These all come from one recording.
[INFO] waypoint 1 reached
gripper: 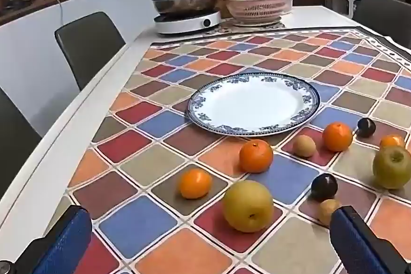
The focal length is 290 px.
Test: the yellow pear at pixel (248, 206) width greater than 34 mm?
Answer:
Yes
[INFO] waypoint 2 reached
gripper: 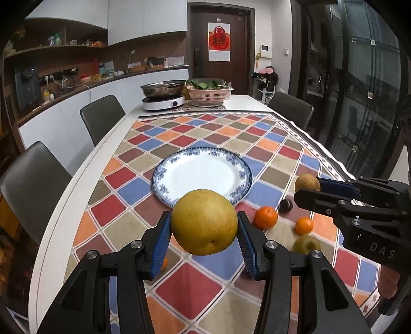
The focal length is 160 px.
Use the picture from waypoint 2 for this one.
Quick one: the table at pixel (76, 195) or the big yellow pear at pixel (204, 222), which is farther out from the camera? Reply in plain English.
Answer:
As for the big yellow pear at pixel (204, 222) and the table at pixel (76, 195), the farther away is the table.
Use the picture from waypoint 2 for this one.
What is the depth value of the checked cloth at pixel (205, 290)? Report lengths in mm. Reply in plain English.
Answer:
The distance from the camera to the checked cloth at pixel (205, 290) comes out to 172 mm.
